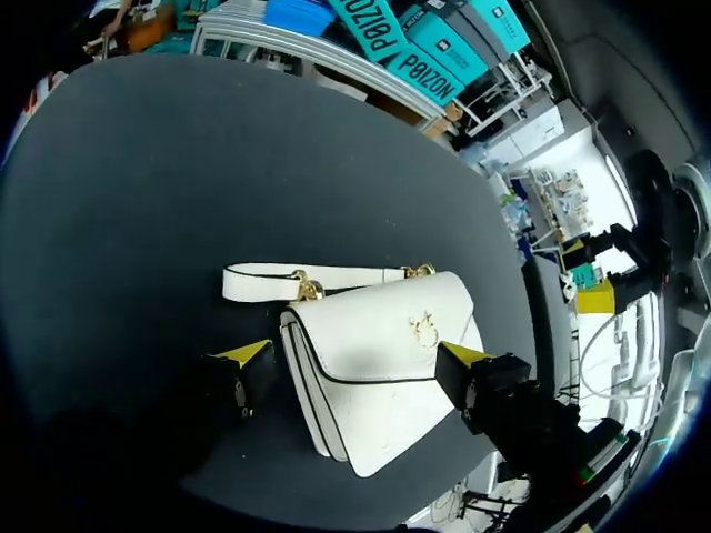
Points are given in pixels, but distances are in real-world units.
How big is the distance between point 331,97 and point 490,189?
59.6cm

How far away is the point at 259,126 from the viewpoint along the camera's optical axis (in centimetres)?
22.6

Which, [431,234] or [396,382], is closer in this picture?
[396,382]

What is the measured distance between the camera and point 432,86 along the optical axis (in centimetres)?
70.7

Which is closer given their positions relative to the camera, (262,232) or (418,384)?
(418,384)

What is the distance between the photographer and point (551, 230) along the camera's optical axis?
3212mm

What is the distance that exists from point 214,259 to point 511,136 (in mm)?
4429

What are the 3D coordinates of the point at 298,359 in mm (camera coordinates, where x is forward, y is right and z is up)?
(154, -40, -67)

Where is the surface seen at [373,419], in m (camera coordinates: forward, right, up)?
(0.132, 0.012, -0.103)

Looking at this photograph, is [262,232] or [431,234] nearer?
[262,232]

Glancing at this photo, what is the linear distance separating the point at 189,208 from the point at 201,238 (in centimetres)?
3.1

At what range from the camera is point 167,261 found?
138mm

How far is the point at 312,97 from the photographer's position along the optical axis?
0.302m

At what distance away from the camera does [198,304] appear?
0.144 meters

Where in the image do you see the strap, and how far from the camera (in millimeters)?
(268, 281), 142 millimeters

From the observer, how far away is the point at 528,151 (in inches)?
126.95

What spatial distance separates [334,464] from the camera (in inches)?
6.05
